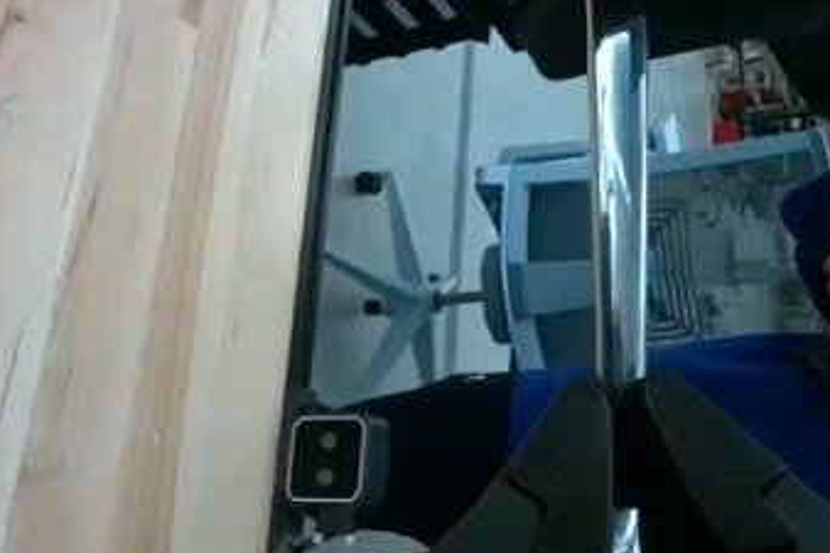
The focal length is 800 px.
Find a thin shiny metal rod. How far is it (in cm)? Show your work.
Location: (617, 30)
Edges: (617, 13), (622, 386)
Size in the image = √((622 - 617)² + (386 - 13)²) = 373 px
True size ≈ 5.0 cm
Depth = focal length × true size / size in the image = 800 × 5.0 / 373 = 10.7 cm
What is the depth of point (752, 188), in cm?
148.4
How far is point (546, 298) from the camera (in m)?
1.524
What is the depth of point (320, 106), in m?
0.488
